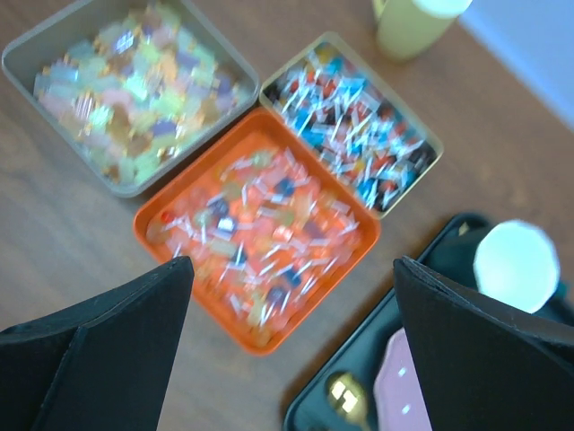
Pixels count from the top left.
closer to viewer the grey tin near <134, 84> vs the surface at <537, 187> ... grey tin near <134, 84>
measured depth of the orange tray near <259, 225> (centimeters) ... 39.2
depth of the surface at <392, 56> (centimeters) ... 45.4
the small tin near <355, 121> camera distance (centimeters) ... 41.6
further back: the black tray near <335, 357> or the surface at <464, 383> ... black tray near <335, 357>
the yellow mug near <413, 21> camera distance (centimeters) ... 38.7
